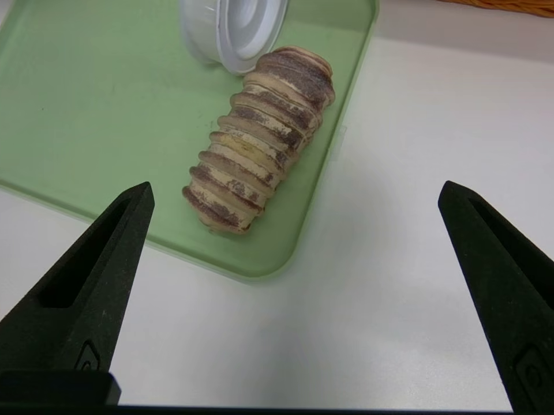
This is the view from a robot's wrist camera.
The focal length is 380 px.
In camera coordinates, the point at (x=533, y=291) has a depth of 0.08 metres.
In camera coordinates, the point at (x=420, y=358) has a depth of 0.25 metres.
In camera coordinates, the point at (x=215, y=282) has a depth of 0.29 metres.
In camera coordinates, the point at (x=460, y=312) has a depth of 0.25 metres.
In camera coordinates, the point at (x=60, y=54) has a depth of 0.38 metres.
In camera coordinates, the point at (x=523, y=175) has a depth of 0.27 metres.
